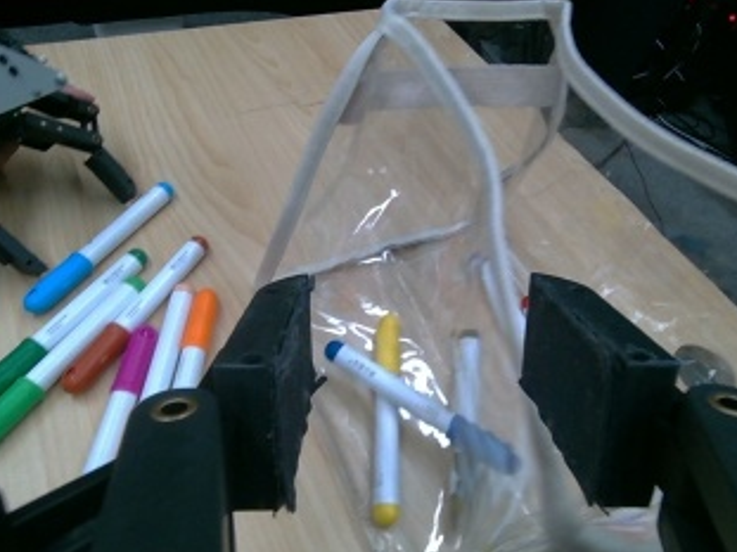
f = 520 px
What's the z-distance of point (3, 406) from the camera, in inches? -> 11.1 inches
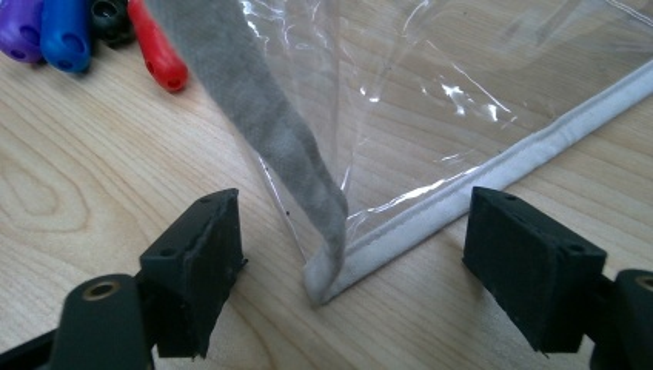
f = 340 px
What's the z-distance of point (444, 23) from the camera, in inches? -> 6.4 inches
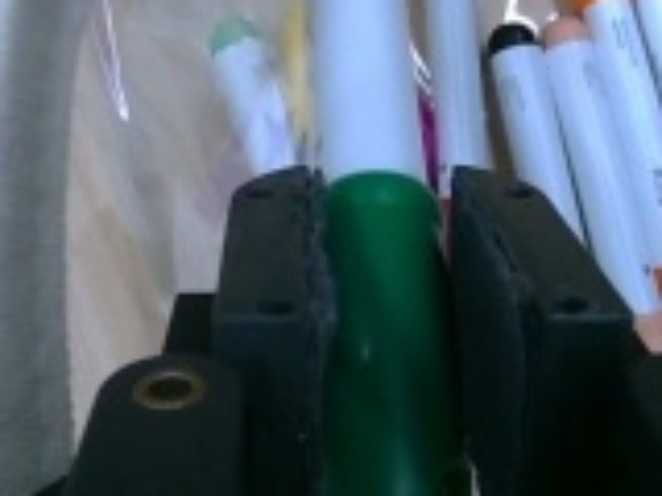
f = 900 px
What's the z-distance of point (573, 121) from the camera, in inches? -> 10.1 inches
